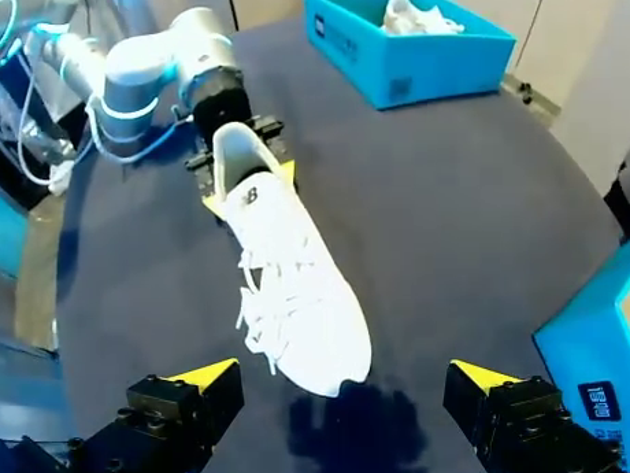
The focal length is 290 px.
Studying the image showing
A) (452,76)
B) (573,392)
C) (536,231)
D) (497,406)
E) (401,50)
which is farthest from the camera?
(452,76)

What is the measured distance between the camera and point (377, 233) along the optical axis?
1.109 feet

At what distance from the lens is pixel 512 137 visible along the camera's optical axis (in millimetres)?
404

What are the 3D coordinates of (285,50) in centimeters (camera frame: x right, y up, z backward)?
(-8.2, 44.6, -58.6)

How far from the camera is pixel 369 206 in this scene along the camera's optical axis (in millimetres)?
357

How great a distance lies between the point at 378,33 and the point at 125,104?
0.38 m

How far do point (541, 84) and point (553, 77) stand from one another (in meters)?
0.14

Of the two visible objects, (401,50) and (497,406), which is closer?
(497,406)

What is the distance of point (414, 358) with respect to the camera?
0.877ft

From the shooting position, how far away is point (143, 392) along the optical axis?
65mm

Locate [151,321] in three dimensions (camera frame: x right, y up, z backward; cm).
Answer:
(-21.1, -10.2, -31.3)

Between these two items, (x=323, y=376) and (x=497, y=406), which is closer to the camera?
(x=497, y=406)

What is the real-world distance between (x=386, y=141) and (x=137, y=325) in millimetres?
434

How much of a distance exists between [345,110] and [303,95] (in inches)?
3.60

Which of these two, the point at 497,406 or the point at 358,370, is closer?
the point at 497,406

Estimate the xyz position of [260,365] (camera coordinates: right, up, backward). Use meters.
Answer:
(-0.060, -0.134, -0.280)

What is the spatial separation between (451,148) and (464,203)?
0.340 ft

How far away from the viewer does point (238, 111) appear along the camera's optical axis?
31.1 centimetres

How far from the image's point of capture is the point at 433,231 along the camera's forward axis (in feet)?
1.09

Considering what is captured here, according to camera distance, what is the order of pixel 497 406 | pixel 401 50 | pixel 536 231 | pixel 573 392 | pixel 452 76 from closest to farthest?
pixel 497 406, pixel 573 392, pixel 536 231, pixel 401 50, pixel 452 76

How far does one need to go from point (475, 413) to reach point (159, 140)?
57.5cm

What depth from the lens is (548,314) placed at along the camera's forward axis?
0.27m

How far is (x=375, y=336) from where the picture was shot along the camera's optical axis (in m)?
0.28
